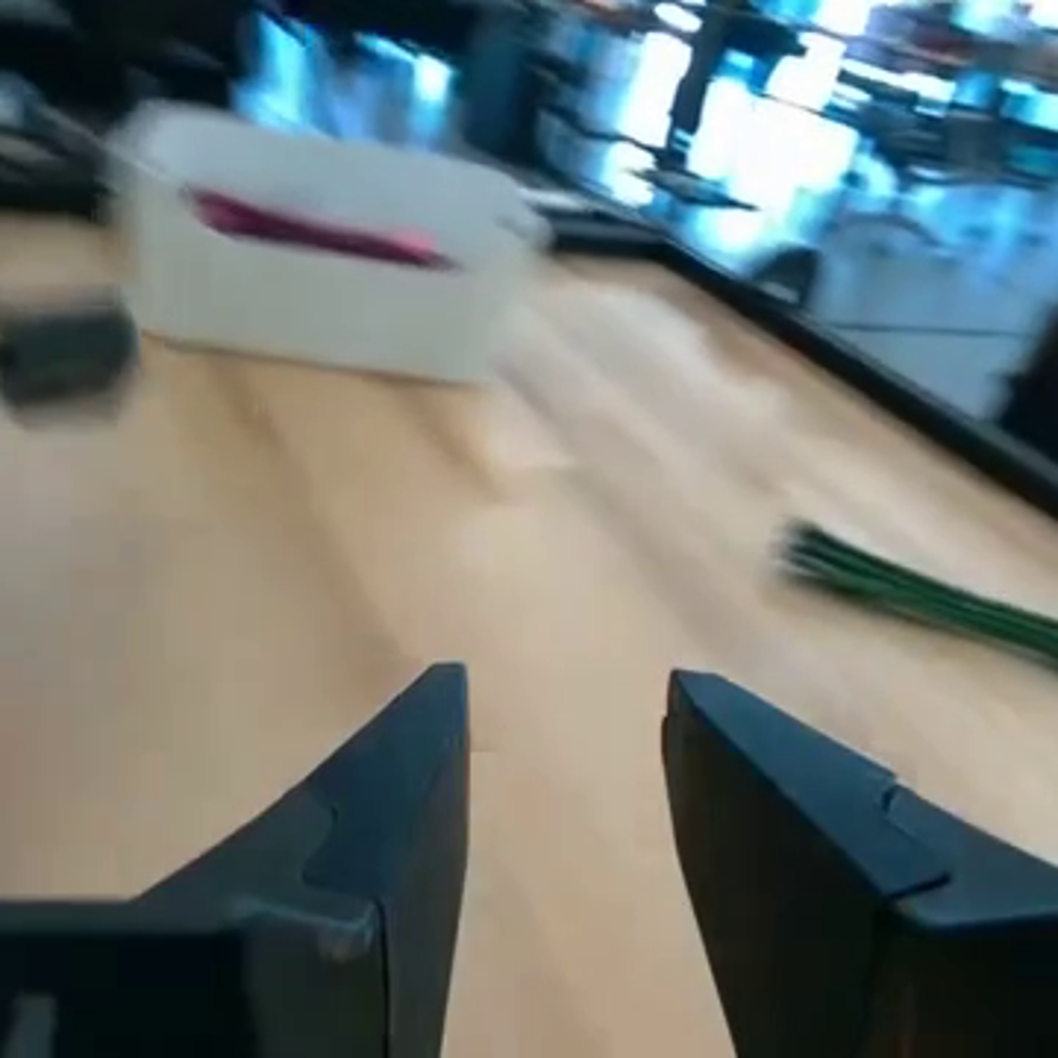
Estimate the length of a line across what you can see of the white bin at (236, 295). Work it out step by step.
Actual size ≈ 18.5 cm
Edges: (118, 212), (518, 290)
Size in the image = √((518 - 118)² + (290 - 212)²) = 408 px
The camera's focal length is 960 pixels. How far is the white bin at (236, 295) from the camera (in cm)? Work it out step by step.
Distance from the camera = focal length · actual size / size in the image = 960 · 18.5 / 408 = 43.5 cm
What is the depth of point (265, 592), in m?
0.316
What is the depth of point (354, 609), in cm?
31.8
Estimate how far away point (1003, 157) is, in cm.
427.5
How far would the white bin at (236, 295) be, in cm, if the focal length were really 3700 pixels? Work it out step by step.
Distance from the camera = focal length · actual size / size in the image = 3700 · 18.5 / 408 = 167.8 cm
